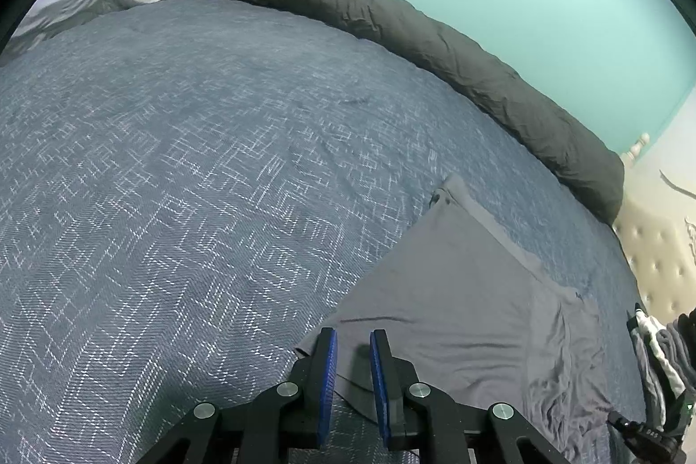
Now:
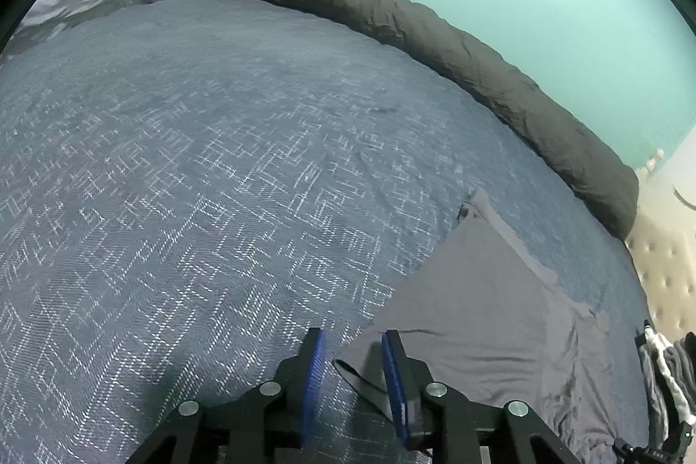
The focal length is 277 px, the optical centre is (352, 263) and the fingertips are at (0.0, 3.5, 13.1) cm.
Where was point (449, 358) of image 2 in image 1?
[424, 346]
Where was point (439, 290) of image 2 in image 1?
[409, 277]
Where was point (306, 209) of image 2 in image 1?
[268, 200]
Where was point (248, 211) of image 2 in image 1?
[210, 205]
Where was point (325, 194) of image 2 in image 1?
[287, 185]
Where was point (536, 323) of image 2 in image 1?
[519, 309]
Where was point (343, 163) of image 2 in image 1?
[307, 154]
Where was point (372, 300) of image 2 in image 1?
[335, 288]
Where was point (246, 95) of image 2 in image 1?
[215, 94]
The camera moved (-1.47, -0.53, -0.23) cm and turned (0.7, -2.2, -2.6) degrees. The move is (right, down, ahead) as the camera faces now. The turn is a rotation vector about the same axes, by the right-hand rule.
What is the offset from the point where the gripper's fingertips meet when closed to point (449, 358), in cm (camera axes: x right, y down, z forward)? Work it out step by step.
Match in image 1: (424, 346)
Lens distortion: too large to triangulate
Depth by eye ≈ 15.3 cm
Right of the camera ≈ 5.9 cm
Down from the camera ≈ 5.7 cm
From the fingertips = (right, down, depth) - fingertips = (5.9, 5.7, 15.3) - (0.0, 3.5, 13.1) = (5.9, 2.2, 2.2) cm
Is that point where the fingertips would close? no
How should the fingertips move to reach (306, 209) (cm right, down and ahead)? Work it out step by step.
Match in image 1: (268, 200)
Lens distortion: too large to triangulate
Depth by eye ≈ 16.0 cm
Right of the camera ≈ -2.8 cm
Down from the camera ≈ -3.2 cm
From the fingertips = (right, down, depth) - fingertips = (-2.8, -3.2, 16.0) - (0.0, 3.5, 13.1) = (-2.8, -6.7, 2.9) cm
Is that point where the fingertips would close? no
